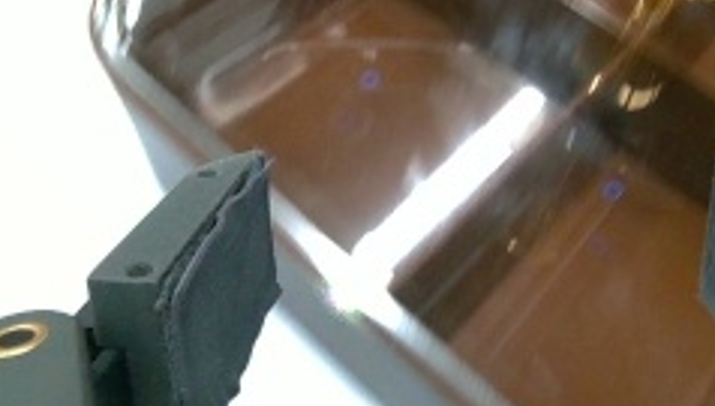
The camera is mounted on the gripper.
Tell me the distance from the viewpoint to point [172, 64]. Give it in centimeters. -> 23.5 cm.
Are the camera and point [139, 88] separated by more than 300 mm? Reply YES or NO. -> NO.
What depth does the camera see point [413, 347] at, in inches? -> 5.3 in.
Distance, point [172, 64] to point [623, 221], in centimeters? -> 16.7 cm.
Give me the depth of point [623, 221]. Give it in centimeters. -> 22.0 cm.
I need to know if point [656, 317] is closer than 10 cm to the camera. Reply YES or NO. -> NO.
